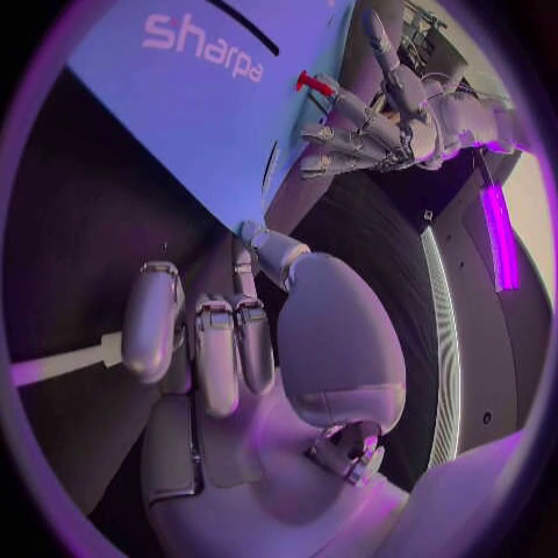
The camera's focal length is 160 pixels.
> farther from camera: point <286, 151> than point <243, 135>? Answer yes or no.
Yes
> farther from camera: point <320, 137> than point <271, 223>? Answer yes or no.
No
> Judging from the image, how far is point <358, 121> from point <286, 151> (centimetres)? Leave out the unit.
8.6
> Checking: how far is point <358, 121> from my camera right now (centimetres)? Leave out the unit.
12.2
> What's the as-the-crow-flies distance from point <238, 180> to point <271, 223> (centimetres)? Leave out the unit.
15.3
